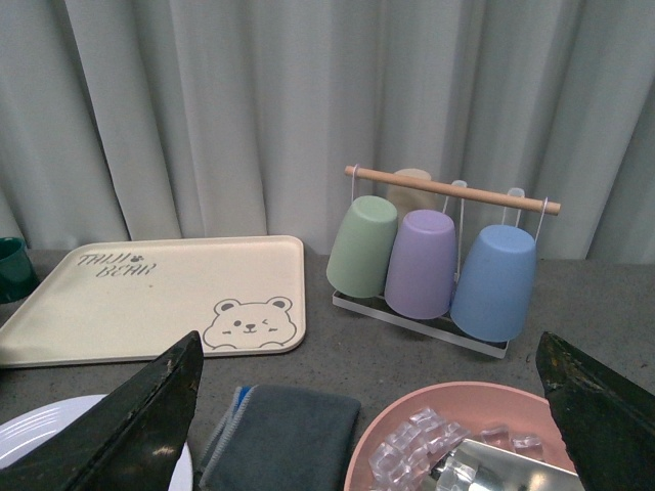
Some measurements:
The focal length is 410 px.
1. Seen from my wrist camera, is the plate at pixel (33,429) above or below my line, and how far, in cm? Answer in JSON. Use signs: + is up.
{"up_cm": -26.0}
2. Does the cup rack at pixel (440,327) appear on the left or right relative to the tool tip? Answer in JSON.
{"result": "right"}
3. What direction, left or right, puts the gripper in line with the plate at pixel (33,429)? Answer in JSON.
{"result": "left"}
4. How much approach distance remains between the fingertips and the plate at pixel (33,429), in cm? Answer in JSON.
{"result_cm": 16.3}
